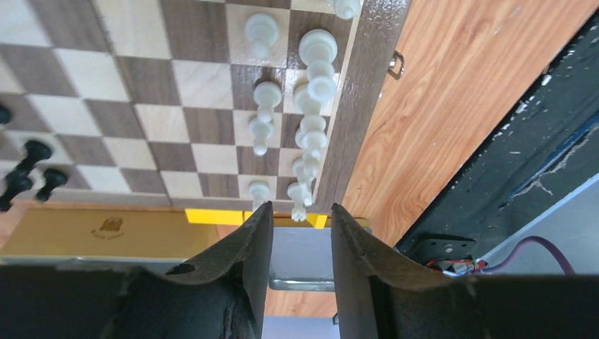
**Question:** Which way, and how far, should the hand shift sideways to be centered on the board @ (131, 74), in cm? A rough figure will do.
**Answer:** That's 9 cm to the left.

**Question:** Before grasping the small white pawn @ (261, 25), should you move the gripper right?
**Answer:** No.

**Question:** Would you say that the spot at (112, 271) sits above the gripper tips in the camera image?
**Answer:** No.

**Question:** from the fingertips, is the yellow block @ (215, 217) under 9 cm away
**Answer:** No.

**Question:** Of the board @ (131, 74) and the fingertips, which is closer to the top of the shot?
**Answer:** The board @ (131, 74) is closer to the top edge than the fingertips.

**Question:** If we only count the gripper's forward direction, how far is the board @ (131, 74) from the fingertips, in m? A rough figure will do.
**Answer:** Something like 0.06 m.

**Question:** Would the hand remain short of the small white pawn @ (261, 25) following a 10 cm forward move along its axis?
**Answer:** No.

